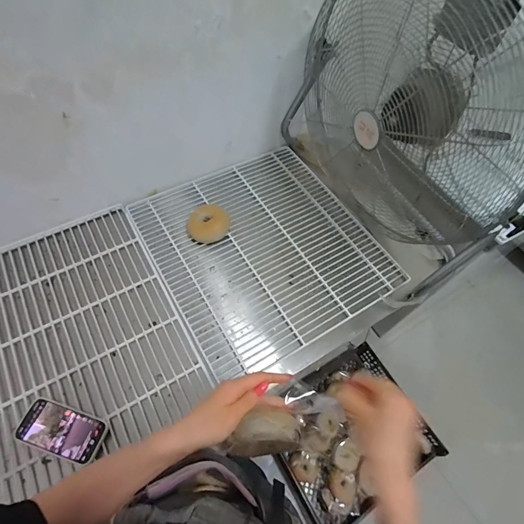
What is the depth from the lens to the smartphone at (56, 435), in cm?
59.3
